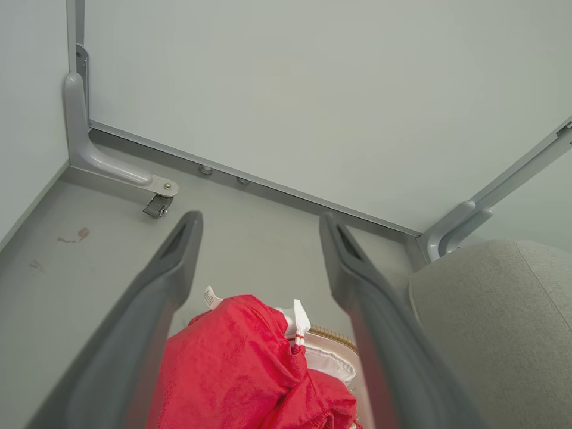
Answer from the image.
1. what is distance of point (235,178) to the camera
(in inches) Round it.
Roughly 31 inches.
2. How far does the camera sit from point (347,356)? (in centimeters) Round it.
Looks like 46 centimeters.
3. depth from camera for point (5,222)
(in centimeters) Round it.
It's about 36 centimeters away.
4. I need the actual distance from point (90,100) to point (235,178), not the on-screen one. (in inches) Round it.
Around 15 inches, point to point.
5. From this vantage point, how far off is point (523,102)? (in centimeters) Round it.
Approximately 60 centimeters.
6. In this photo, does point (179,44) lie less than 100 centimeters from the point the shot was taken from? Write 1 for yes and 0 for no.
1
